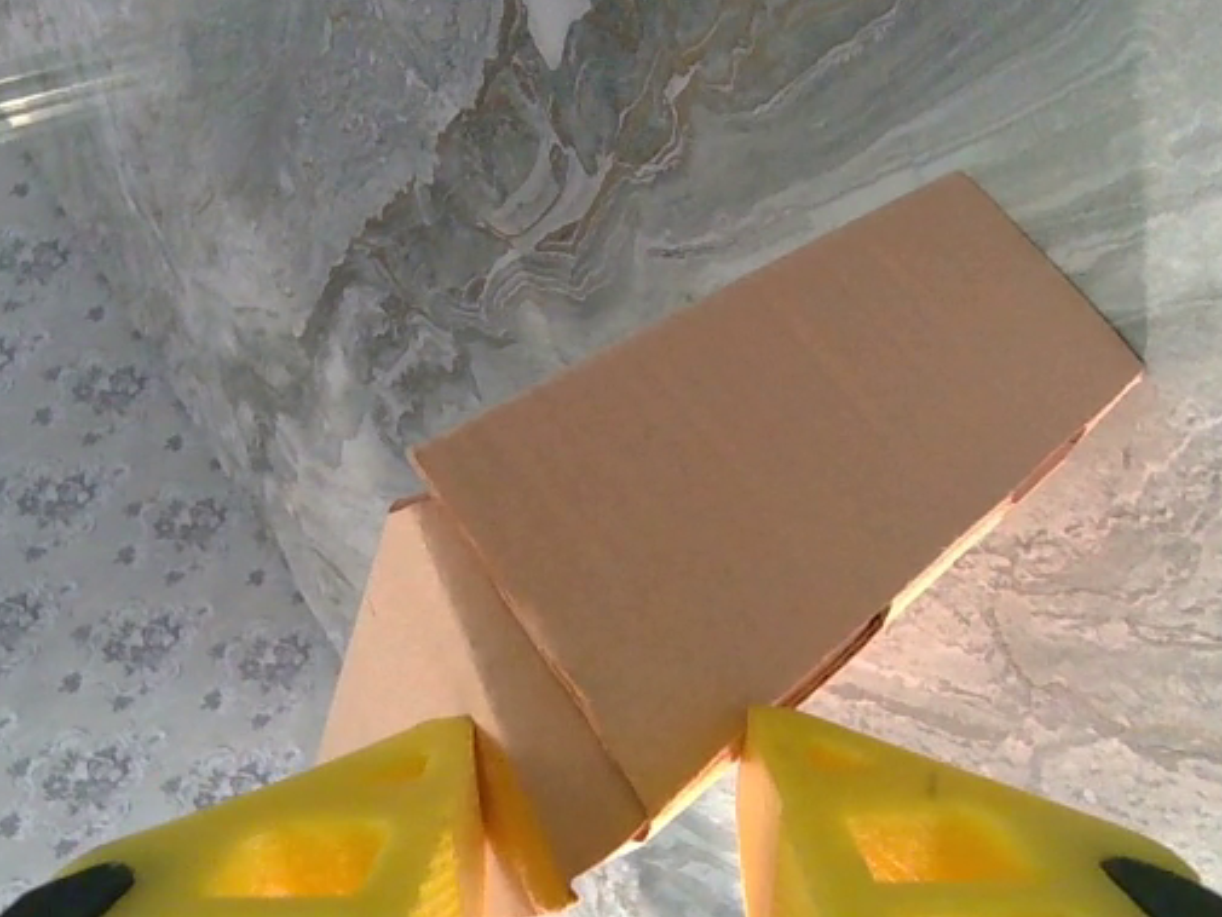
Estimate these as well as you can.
Edge to edge, how wide is the paper box? (Unit: centimetres) Number only.
4.1
Quick one: depth of the paper box? (Unit: centimetres) Number only.
9.3
